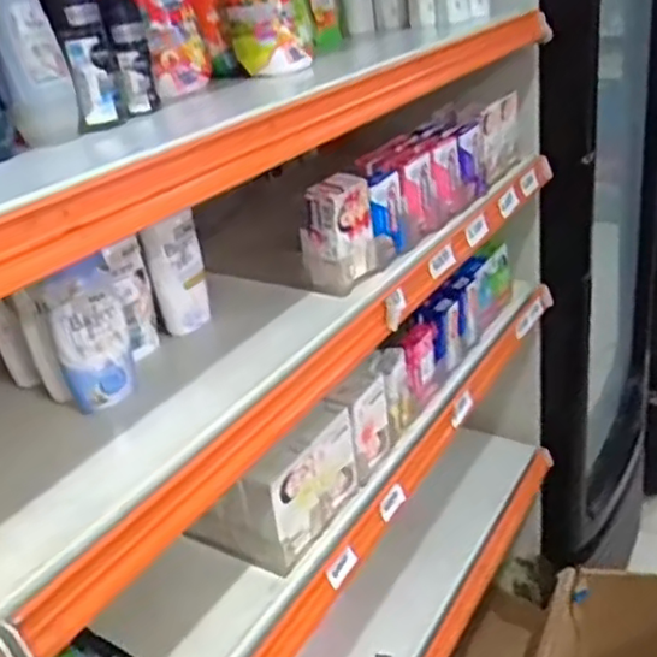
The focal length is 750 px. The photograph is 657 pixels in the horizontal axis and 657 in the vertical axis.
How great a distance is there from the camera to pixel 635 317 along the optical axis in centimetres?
168.3

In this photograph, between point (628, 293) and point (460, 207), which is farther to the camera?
point (628, 293)

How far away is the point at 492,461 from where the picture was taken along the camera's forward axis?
1344mm

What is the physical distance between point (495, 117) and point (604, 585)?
65.8 centimetres

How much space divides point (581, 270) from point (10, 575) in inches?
37.07

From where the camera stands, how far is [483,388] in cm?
95.1

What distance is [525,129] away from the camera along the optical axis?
1.069 metres

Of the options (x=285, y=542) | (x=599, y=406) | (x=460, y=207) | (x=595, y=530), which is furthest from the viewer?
(x=599, y=406)

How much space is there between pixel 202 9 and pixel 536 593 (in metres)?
1.286

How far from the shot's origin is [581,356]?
1.274m

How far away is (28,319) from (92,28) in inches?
8.51

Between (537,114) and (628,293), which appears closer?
(537,114)

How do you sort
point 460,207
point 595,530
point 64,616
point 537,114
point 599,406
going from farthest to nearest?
point 599,406
point 595,530
point 537,114
point 460,207
point 64,616

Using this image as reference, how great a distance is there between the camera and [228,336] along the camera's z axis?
752mm

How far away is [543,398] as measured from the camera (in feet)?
4.374

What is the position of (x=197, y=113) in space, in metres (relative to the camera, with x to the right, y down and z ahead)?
(-0.113, -0.187, 0.652)

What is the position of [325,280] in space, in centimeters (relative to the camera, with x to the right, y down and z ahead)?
(-0.3, -4.6, 72.3)

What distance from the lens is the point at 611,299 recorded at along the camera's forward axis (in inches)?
68.52

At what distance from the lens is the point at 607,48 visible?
1585 mm

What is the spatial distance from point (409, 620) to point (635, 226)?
104.7 cm

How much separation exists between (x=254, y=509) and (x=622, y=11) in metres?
1.314

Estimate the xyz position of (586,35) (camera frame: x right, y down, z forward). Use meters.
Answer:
(0.349, -0.396, 0.983)

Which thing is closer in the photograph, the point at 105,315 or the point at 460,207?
the point at 105,315
